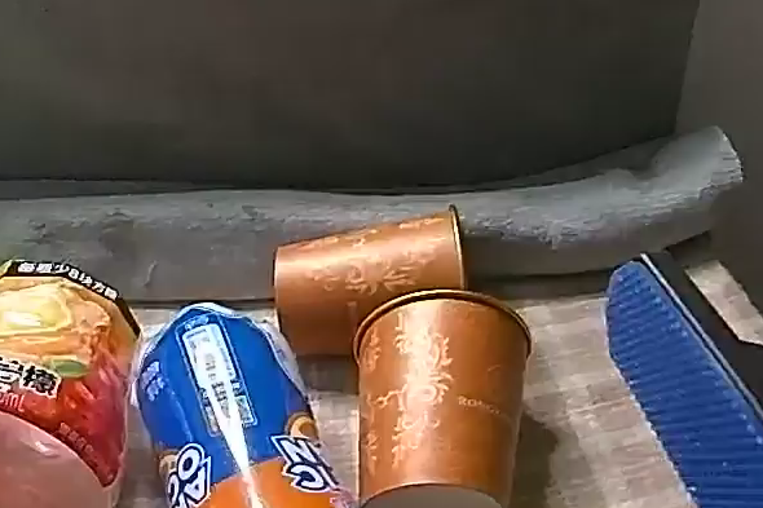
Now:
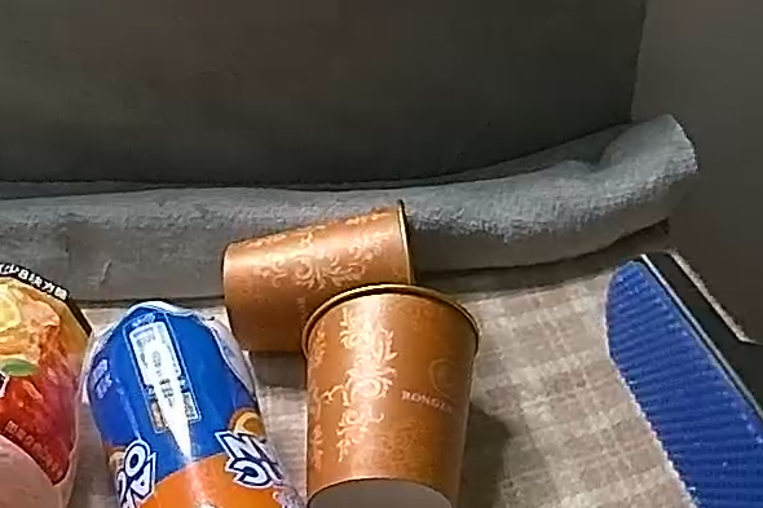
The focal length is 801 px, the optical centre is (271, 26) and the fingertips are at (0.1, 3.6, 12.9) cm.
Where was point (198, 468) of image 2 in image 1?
[254, 472]
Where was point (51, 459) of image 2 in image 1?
[101, 461]
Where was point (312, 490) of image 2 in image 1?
[366, 495]
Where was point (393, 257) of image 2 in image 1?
[447, 263]
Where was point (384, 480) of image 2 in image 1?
[439, 485]
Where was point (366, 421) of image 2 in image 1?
[422, 426]
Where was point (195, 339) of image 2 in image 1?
[249, 341]
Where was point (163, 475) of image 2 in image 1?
[218, 479]
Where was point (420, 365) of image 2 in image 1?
[475, 370]
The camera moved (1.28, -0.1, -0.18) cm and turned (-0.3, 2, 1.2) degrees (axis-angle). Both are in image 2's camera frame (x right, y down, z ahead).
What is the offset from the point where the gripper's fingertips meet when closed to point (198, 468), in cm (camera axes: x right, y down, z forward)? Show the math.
Same point in image 1: (254, 472)
Lens distortion: too large to triangulate
Depth by eye ~ 22.3 cm
Right of the camera ~ -2.3 cm
Down from the camera ~ 13.9 cm
Offset = (right, down, depth) - fingertips = (-2.3, 13.9, 22.3) - (0.1, 3.6, 12.9) = (-2.4, 10.3, 9.4) cm
Between the fingers? no
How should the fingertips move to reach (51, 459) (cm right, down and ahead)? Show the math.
Same point in image 1: (101, 461)
Lens distortion: too large to triangulate
Depth by eye ~ 23.6 cm
Right of the camera ~ -7.5 cm
Down from the camera ~ 14.8 cm
Offset = (right, down, depth) - fingertips = (-7.5, 14.8, 23.6) - (0.1, 3.6, 12.9) = (-7.6, 11.2, 10.7) cm
Between the fingers? no
